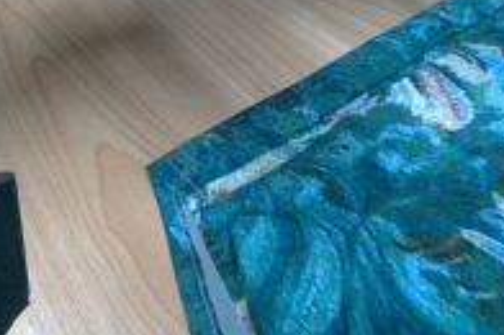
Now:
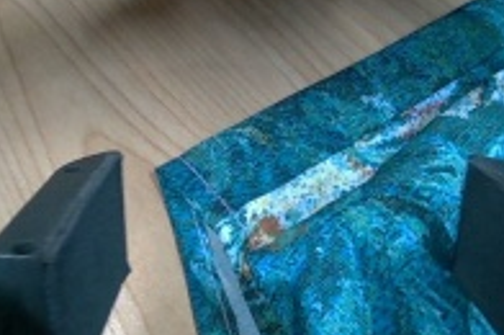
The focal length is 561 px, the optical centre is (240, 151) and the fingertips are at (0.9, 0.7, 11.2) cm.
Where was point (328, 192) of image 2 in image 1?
[265, 172]
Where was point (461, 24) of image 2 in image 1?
[370, 51]
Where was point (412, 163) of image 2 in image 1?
[319, 146]
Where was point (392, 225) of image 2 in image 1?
[297, 183]
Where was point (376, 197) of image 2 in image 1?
[289, 167]
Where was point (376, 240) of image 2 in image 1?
[286, 194]
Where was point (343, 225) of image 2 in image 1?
[264, 186]
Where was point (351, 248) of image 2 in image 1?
[268, 199]
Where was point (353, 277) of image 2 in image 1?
[267, 214]
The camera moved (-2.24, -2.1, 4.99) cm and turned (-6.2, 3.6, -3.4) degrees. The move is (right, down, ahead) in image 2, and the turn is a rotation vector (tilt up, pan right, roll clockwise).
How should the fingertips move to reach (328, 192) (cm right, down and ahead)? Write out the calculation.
In image 1: (265, 172)
Lens distortion: small
Corrected for the turn = (265, 172) rotated by (6.2, -3.6, 3.4) degrees = (230, 112)
Parallax in x = 230 - 328 = -98 px
Pixels from centre = 230 - 240 = -10 px
Depth = (focal length · move right - pixels from centre · move ahead) / parallax = (561 · (-2.24) - (-10) · 4.99) / (-98) = (-1256.64 - (-49.9)) / (-98) = -1206.74 / (-98) = 12.3 cm
Right of the camera = (x - centre x) · depth / focal length = (328 - 240) · 12.3 / 561 = 1.9 cm
Down from the camera = (y - centre y) · depth / focal length = (192 - 151) · 12.3 / 561 = 0.9 cm
Offset = (right, down, depth) - fingertips = (1.9, 0.9, 12.3) - (0.9, 0.7, 11.2) = (1.0, 0.2, 1.1) cm
Between the fingers? maybe
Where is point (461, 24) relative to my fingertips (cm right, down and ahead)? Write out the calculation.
In image 1: (370, 51)
Lens distortion: small
Corrected for the turn = (370, 51) rotated by (6.2, -3.6, 3.4) degrees = (344, -4)
Parallax in x = 344 - 461 = -117 px
Pixels from centre = 344 - 240 = 104 px
Depth = (focal length · move right - pixels from centre · move ahead) / parallax = (561 · (-2.24) - 104 · 4.99) / (-117) = (-1256.64 - 518.96) / (-117) = -1775.6 / (-117) = 15.2 cm
Right of the camera = (x - centre x) · depth / focal length = (461 - 240) · 15.2 / 561 = 6.0 cm
Down from the camera = (y - centre y) · depth / focal length = (24 - 151) · 15.2 / 561 = -3.4 cm
Offset = (right, down, depth) - fingertips = (6.0, -3.4, 15.2) - (0.9, 0.7, 11.2) = (5.1, -4.1, 4.0) cm
Between the fingers? no
